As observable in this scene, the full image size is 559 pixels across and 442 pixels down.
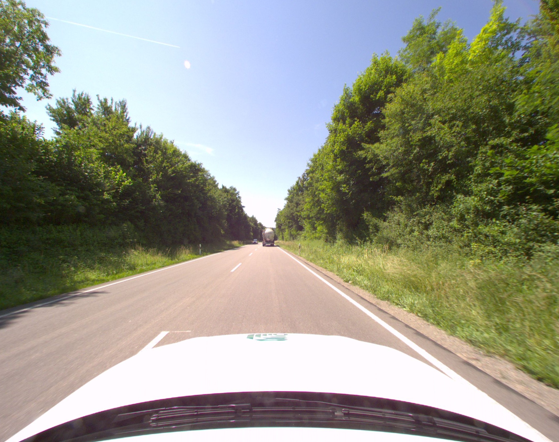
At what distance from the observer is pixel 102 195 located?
57.0ft

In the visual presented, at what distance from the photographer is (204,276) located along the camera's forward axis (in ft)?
33.9

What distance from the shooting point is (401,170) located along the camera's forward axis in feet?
46.7

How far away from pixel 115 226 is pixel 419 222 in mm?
21290

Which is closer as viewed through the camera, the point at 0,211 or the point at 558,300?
the point at 558,300

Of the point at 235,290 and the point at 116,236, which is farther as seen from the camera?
the point at 116,236

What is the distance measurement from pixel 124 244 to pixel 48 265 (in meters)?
7.45

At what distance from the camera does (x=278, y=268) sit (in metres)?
13.0

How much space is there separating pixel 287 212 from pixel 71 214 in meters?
47.4

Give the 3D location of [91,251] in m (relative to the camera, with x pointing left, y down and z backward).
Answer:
(10.74, 1.71, -13.66)

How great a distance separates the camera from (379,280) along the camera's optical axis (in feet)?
27.7

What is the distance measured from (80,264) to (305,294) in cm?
1104

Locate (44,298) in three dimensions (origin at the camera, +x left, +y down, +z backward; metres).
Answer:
(6.54, 2.13, -6.48)

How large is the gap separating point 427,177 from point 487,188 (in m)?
4.37

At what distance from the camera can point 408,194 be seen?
14252mm

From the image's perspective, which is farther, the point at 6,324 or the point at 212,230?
the point at 212,230

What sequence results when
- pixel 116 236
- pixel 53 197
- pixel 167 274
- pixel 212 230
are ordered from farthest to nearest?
pixel 212 230, pixel 116 236, pixel 53 197, pixel 167 274

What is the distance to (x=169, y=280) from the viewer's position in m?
9.26

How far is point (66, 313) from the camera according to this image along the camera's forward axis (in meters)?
5.03

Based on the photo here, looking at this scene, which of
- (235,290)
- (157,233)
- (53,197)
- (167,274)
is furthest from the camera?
(157,233)

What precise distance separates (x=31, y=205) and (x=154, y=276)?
6826mm

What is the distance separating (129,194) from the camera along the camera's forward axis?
2132 cm

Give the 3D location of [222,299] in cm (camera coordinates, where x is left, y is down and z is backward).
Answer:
(148, 198, -625)
